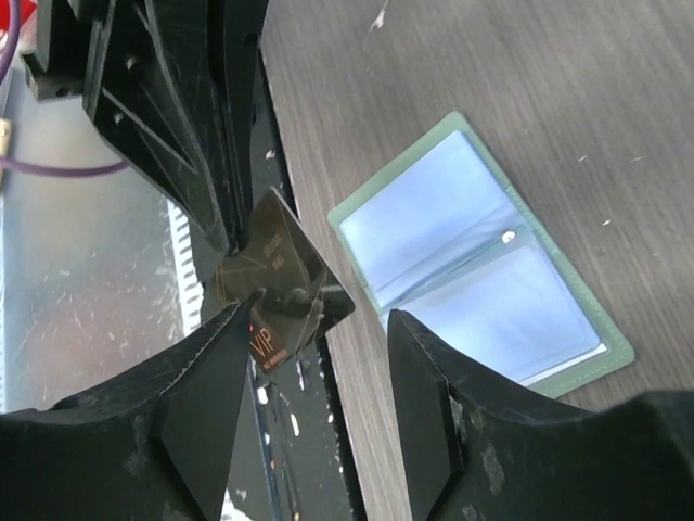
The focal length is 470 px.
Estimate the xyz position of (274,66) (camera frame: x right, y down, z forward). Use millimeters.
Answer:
(-57, -152, 365)

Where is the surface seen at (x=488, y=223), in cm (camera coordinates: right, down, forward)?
(7.5, -2.0, 25.4)

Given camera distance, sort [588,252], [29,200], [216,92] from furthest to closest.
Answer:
[29,200]
[588,252]
[216,92]

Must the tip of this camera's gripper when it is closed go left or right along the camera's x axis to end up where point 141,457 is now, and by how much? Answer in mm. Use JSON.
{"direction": "left", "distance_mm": 18}

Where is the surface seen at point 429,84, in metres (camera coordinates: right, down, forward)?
(0.050, -0.108, 0.289)

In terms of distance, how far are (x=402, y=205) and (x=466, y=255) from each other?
51mm

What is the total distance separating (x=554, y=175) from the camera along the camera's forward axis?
0.245 m

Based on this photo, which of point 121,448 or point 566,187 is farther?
point 566,187

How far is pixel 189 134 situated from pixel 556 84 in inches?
7.56

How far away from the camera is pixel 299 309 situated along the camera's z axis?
17.1 cm

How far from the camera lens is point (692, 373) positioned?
205 millimetres

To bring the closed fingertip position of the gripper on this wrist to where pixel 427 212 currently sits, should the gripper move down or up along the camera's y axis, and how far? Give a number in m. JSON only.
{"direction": "up", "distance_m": 0.045}

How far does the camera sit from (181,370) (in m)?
0.088

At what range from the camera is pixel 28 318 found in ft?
1.744

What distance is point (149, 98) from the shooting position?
0.180 meters

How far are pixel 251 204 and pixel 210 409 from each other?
103 millimetres

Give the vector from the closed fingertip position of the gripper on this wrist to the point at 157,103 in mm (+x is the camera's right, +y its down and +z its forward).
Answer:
(-64, -79, 31)

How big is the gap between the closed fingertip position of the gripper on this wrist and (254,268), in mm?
49

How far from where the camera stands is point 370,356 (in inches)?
11.35

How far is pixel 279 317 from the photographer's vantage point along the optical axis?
7.03 inches

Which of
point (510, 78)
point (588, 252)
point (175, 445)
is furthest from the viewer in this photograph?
point (510, 78)

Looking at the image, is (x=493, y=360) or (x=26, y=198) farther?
(x=26, y=198)

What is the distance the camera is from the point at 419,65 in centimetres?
29.5

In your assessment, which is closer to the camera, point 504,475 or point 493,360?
point 504,475

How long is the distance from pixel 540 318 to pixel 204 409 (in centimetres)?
18.4

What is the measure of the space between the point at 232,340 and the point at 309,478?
0.693ft

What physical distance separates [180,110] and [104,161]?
383 millimetres
